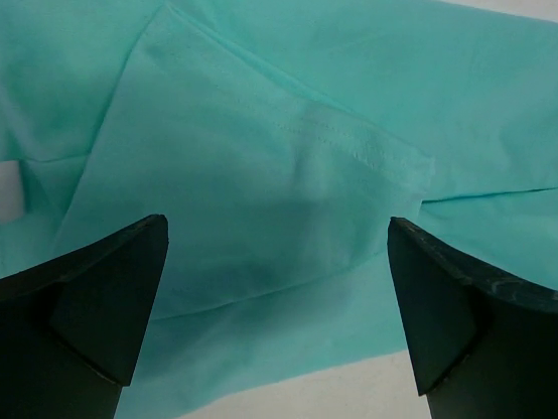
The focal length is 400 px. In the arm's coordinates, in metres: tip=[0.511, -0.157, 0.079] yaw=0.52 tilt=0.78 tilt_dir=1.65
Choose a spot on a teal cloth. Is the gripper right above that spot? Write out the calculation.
Teal cloth: at (280, 111)
Spot straight below the gripper: (236, 194)
Gap right in the image ≈ 0.025 m
Gap up in the image ≈ 0.041 m
Image right, in the arm's axes = (cos(yaw), sin(yaw)) = (cos(0.52), sin(0.52)) = (0.868, 0.497)
Image up, in the arm's axes = (-sin(yaw), cos(yaw)) = (-0.497, 0.868)
Move = gap right × image right + gap up × image up = 0.025 × (0.868, 0.497) + 0.041 × (-0.497, 0.868) = (0.001, 0.048) m
Target = tip + move = (0.511, -0.157) + (0.001, 0.048) = (0.512, -0.109) m
Distance to move = √(0.001² + 0.048²) = 0.048 m
Lined up (within 0.02 m)? 0.048 ≥ 0.02, so no
